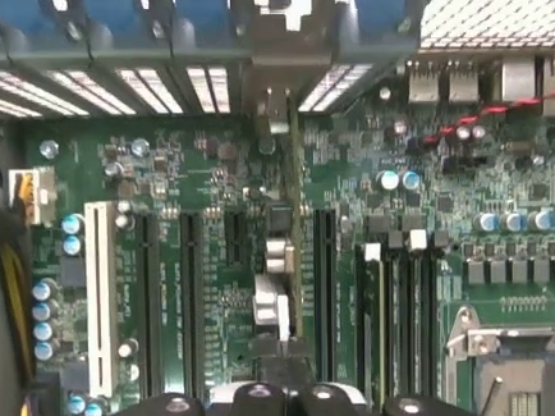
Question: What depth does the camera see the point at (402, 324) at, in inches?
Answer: 9.3

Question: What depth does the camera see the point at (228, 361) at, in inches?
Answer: 9.1

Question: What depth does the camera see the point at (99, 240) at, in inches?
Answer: 8.6

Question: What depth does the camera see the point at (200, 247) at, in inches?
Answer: 9.0

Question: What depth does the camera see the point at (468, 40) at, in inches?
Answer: 7.4

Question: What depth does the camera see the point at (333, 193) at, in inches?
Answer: 9.2

